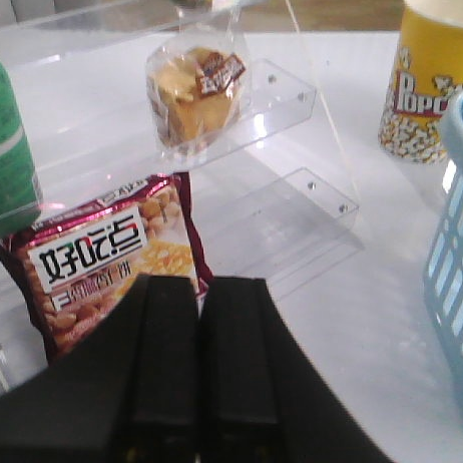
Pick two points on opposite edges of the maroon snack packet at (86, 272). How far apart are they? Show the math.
Real size ≈ 13.3 cm
Edges: (25, 300), (192, 225)
Apparent size = √((192 - 25)² + (300 - 225)²) = 183 px
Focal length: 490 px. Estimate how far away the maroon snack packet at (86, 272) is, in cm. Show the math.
Distance from the camera = focal length · real size / apparent size = 490 · 13.3 / 183 = 35.6 cm
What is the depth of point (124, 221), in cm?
34.9
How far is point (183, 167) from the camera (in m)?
0.41
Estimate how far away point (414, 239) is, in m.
0.50
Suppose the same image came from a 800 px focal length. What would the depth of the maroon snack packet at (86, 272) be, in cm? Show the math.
Distance from the camera = focal length · real size / apparent size = 800 · 13.3 / 183 = 58.1 cm
